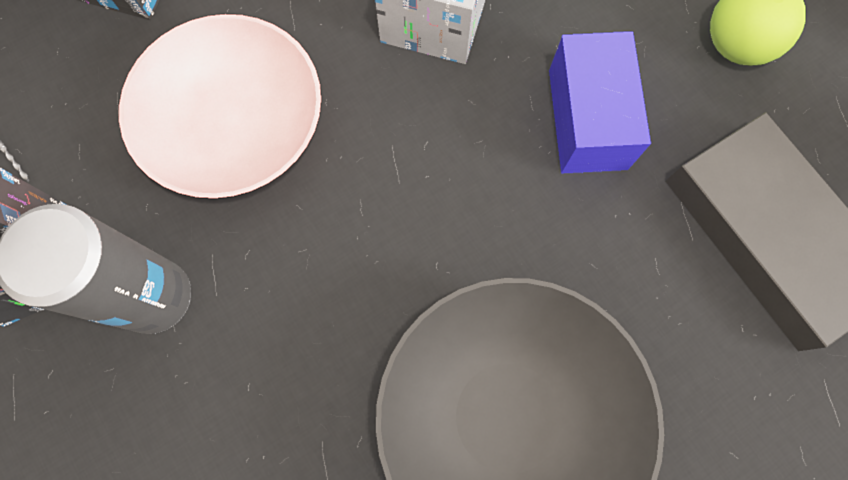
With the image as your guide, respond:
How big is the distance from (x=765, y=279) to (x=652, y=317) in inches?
3.01

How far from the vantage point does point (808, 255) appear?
41.3 centimetres

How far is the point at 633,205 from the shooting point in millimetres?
456

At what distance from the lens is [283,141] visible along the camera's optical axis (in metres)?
0.461

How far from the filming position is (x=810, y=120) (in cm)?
47.3

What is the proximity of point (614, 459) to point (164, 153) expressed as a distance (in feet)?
1.225

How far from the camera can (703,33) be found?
493mm

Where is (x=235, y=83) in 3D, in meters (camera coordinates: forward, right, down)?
(0.477, -0.145, -0.120)

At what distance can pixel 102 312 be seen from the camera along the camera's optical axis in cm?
34.5

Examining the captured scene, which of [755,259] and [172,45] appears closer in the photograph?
[755,259]

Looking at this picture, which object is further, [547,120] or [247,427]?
[547,120]

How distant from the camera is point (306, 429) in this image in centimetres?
41.6

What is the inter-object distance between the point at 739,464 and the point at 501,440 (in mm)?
158

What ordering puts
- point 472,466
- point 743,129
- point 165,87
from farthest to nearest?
point 165,87, point 743,129, point 472,466

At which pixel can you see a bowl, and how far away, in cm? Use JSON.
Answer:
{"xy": [518, 391], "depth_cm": 41.8}

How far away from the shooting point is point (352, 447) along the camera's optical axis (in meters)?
0.413

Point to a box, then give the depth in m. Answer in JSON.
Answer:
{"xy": [774, 228], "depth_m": 0.418}

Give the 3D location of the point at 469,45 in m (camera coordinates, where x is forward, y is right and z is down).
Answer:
(0.473, 0.035, -0.148)

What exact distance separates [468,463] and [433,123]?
0.804 feet
